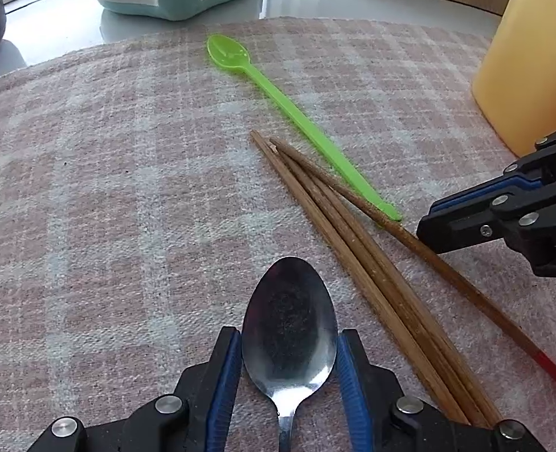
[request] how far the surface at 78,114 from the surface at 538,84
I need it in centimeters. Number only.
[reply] 28.5
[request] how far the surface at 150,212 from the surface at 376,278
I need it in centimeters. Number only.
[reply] 10.5
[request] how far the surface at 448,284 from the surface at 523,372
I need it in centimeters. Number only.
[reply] 6.2
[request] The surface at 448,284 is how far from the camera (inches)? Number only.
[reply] 5.9
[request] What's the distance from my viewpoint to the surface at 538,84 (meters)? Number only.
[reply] 0.162
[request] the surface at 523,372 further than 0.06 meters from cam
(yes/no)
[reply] Yes
